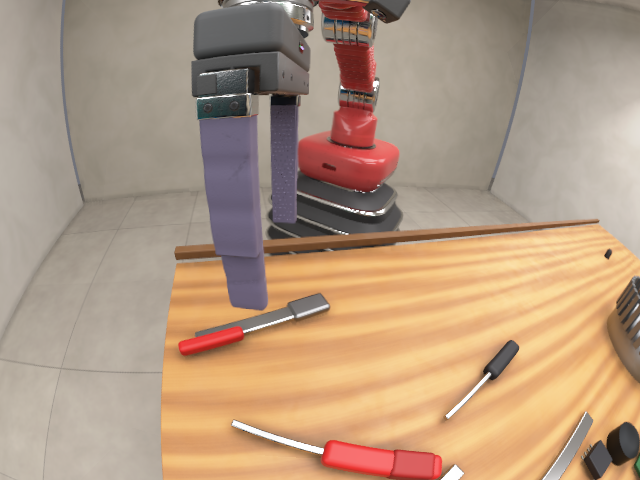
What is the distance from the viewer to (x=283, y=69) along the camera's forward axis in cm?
12.0

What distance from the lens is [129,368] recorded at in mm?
921

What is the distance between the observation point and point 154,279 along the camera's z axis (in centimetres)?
138.5

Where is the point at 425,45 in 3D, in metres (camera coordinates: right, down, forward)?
(0.996, -1.837, 2.041)

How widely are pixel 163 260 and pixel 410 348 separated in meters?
1.599

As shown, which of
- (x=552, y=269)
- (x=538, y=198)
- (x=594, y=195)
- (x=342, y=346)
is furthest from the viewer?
(x=538, y=198)

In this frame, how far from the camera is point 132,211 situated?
194.2 cm

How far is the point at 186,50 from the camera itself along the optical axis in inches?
63.49

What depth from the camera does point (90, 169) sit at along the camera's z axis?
184.8 centimetres

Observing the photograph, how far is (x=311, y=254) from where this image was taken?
0.521 m

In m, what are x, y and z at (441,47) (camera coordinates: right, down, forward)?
(1.187, -1.881, 2.075)

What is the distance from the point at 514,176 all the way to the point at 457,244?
3.197 m

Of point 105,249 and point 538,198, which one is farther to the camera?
point 538,198

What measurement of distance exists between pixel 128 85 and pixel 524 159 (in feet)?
13.703

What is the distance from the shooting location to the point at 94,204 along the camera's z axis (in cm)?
197.4

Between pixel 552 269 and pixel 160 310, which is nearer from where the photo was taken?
pixel 552 269

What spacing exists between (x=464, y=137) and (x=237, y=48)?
10.941 feet

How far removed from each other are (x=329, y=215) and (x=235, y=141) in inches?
32.14

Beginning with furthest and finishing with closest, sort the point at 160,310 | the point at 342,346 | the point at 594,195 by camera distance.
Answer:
the point at 594,195
the point at 160,310
the point at 342,346

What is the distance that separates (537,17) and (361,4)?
399.4cm

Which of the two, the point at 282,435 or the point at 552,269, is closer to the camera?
the point at 282,435

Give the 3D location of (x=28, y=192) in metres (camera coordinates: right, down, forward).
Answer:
(-1.988, -0.324, 1.118)

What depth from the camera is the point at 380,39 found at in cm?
194.2
